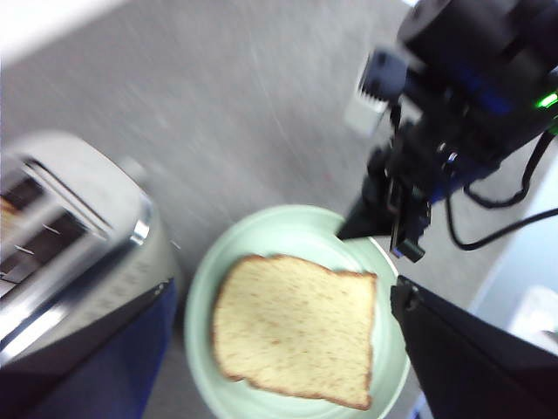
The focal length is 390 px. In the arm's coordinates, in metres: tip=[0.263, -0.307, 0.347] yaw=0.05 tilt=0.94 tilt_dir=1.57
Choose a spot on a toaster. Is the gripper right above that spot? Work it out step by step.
Toaster: at (71, 227)
Where the gripper would land: (264, 411)
Offset right in the picture ≈ -0.160 m
Offset up in the picture ≈ 0.111 m
Picture right, in the arm's axes = (cos(yaw), sin(yaw)) = (cos(0.05), sin(0.05)) = (0.999, 0.050)
Picture up, in the arm's axes = (-sin(yaw), cos(yaw)) = (-0.050, 0.999)
Move = offset right × picture right + offset up × picture up = -0.160 × (0.999, 0.050) + 0.111 × (-0.050, 0.999) = (-0.165, 0.103) m
Target = tip + move = (0.263, -0.307) + (-0.165, 0.103) = (0.098, -0.204) m
Length of the move = √((-0.165)² + 0.103²) = 0.195 m
Lined up (within 0.02 m)? 0.195 ≥ 0.02, so no
